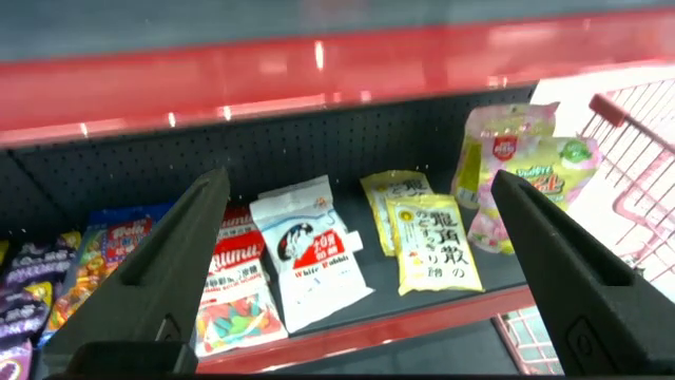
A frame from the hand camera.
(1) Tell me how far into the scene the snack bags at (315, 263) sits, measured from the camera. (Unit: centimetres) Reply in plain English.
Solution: The snack bags at (315, 263) sit 54.1 centimeters from the camera.
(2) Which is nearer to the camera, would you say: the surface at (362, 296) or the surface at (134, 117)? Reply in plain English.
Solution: Looking at the surface at (362, 296) and the surface at (134, 117), what sits nearer the lens is the surface at (134, 117).
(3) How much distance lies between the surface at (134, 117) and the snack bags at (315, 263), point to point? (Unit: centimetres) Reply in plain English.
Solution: The vector from the surface at (134, 117) to the snack bags at (315, 263) has a length of 38.8 centimeters.
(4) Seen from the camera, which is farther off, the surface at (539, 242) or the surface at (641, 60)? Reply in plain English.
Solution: Between the surface at (641, 60) and the surface at (539, 242), the one that lies farther from the camera is the surface at (641, 60).
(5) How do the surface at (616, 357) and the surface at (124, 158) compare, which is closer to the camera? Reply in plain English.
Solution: Of the surface at (616, 357) and the surface at (124, 158), the one in front from the camera's view is the surface at (616, 357).
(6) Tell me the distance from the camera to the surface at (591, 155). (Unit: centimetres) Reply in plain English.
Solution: Measured from the camera, the surface at (591, 155) is 50.3 centimeters away.
